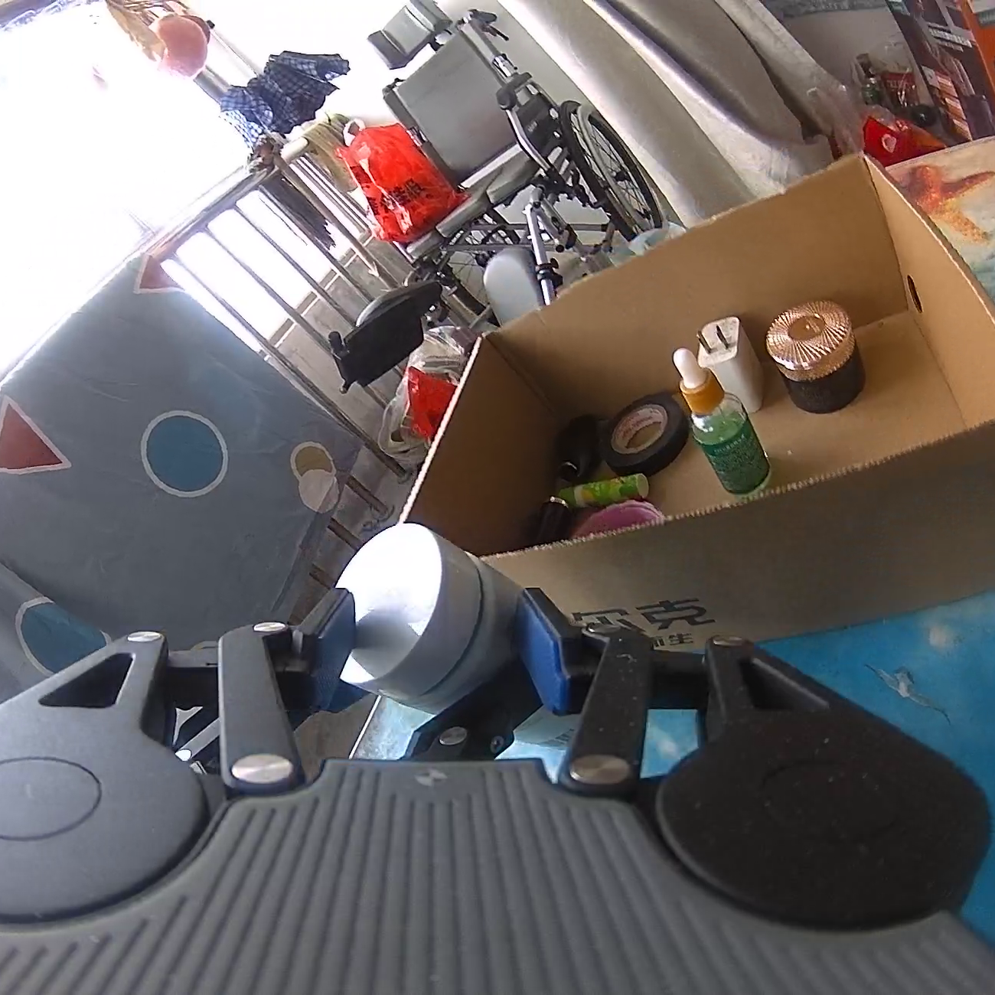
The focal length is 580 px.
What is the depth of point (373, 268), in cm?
198.9
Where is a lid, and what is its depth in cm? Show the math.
Position in the image: (409, 613)
Opposite edges: (376, 691), (433, 532)
Size in pixels = sqrt((433 - 376)^2 + (691 - 532)^2) = 169 px
Actual size ≈ 4.2 cm
Distance = focal length * actual size / size in pixels = 580 * 4.2 / 169 = 14.4 cm
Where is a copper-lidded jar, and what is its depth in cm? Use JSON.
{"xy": [814, 360], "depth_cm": 26.9}
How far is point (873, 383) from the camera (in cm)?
27.4
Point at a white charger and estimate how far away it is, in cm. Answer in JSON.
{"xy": [734, 367], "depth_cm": 32.0}
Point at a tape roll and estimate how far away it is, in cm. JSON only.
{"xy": [646, 432], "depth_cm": 39.4}
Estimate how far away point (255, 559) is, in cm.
140.5
